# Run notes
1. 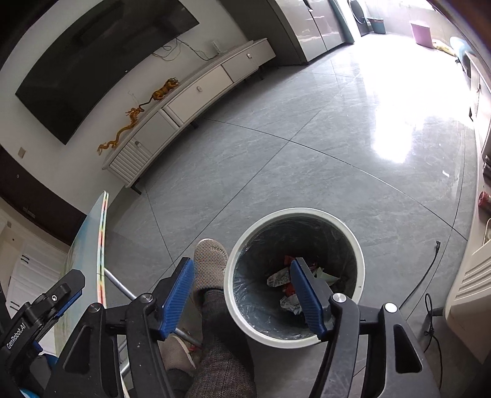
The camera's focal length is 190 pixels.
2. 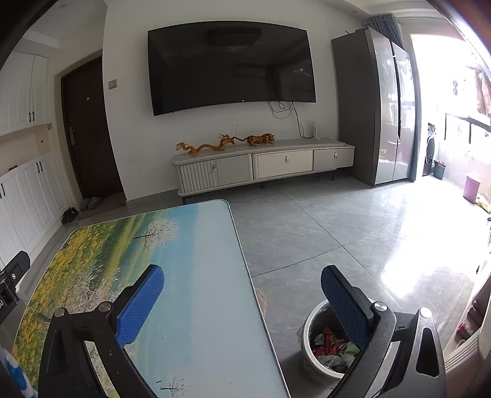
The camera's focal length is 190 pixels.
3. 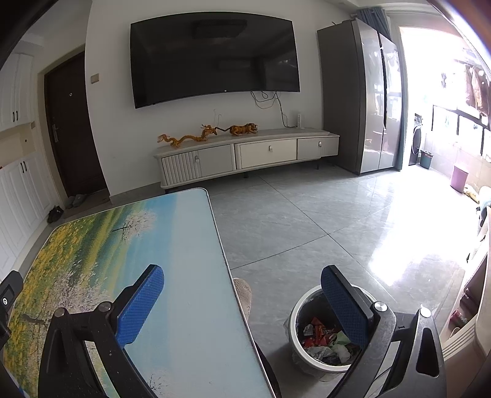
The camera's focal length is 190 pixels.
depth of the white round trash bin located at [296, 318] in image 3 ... 38.2 cm
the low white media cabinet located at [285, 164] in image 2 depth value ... 162.4 cm
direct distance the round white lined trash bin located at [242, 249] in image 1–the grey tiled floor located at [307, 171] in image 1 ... 49.3 cm
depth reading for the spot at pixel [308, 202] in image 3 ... 132.0 cm
